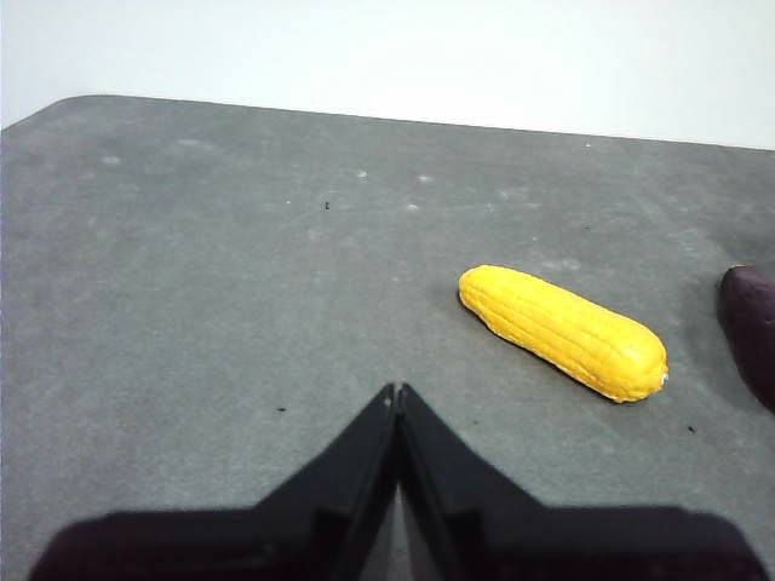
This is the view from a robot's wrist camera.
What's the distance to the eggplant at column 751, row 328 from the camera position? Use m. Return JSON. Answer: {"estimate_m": 0.345}
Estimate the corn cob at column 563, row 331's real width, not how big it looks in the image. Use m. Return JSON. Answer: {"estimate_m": 0.043}
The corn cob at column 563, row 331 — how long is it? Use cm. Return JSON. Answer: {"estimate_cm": 13.4}
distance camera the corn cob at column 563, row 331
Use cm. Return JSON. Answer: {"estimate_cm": 30.9}
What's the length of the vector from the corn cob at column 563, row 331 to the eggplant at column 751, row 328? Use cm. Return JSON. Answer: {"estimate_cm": 13.2}
